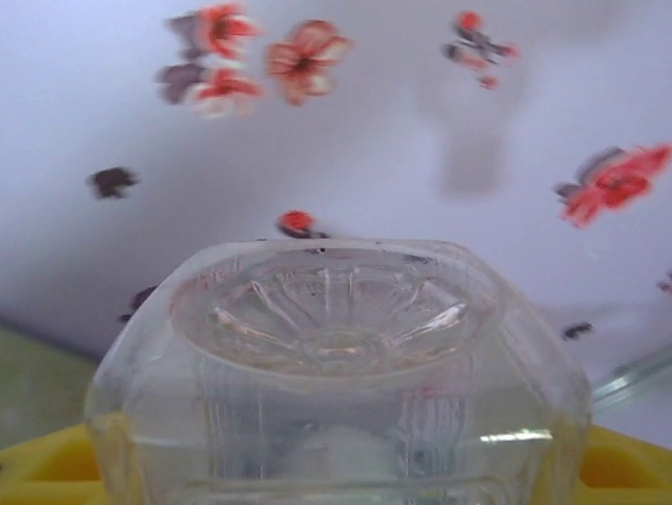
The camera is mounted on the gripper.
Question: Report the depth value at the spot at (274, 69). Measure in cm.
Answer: 37.6 cm

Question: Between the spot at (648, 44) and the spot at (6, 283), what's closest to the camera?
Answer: the spot at (648, 44)

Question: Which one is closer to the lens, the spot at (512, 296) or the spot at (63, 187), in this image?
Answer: the spot at (63, 187)

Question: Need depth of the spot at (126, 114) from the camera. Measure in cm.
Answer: 38.4 cm

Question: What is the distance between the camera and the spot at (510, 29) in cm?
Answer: 37.8 cm

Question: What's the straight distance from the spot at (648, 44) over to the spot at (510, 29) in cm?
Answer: 13.1 cm

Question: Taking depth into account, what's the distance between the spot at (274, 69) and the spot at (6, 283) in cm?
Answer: 35.4 cm

